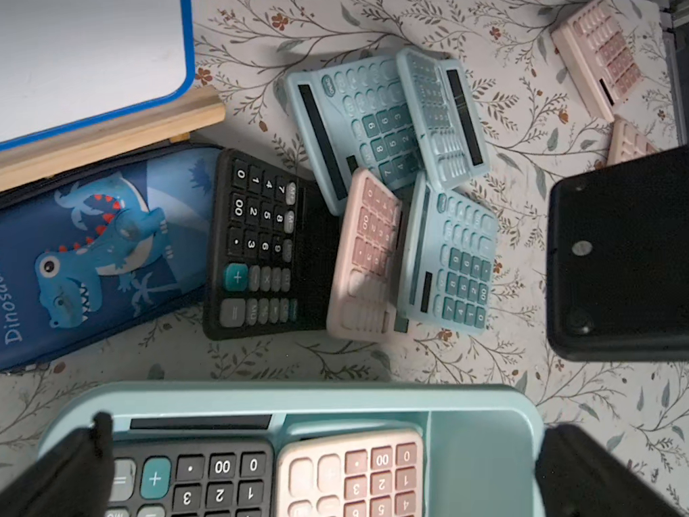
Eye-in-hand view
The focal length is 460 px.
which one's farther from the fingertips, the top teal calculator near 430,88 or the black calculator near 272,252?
the top teal calculator
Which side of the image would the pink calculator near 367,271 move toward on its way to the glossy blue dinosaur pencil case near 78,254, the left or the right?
left
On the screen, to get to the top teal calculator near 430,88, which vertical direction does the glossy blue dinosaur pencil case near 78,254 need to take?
up
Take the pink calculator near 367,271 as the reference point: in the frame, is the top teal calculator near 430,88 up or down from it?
up
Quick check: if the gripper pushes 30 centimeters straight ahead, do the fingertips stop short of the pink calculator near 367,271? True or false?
false
